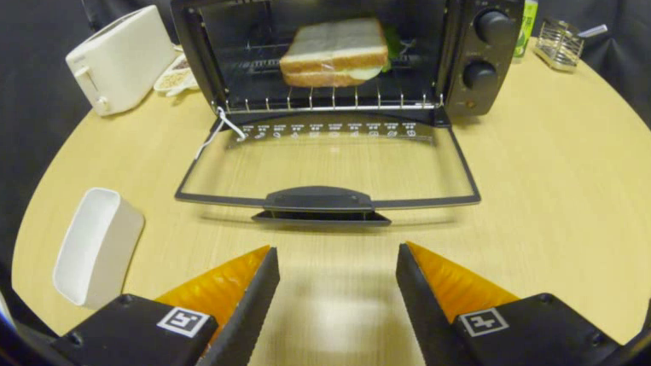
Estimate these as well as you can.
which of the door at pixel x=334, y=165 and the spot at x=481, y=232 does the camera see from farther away The door at pixel x=334, y=165.
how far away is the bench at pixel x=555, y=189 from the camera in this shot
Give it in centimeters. 21.9 centimetres.
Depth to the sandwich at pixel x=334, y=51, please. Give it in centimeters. 23.0 centimetres.
